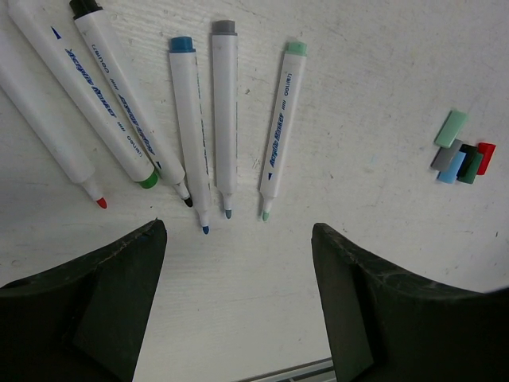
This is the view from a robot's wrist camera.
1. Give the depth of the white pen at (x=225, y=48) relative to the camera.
roughly 15.5 centimetres
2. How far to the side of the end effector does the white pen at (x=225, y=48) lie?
left by 0.7 centimetres
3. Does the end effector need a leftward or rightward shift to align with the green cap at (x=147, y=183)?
left
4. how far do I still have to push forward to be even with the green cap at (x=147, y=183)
roughly 2.7 centimetres
